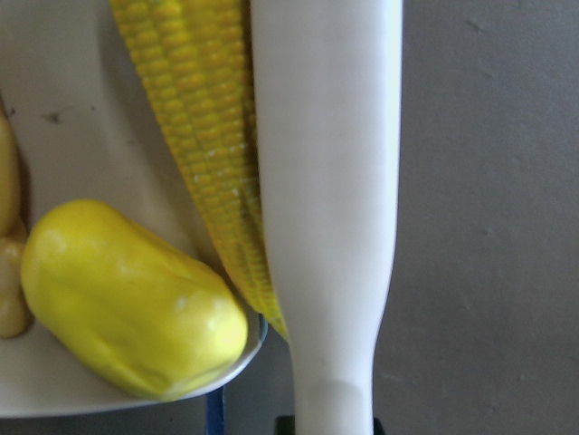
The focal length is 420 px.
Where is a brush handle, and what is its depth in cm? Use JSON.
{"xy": [327, 54], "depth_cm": 10.0}
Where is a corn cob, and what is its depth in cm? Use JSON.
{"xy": [190, 50], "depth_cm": 12.0}
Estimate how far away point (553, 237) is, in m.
0.207
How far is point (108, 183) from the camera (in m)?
0.189
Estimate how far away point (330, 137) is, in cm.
10.3
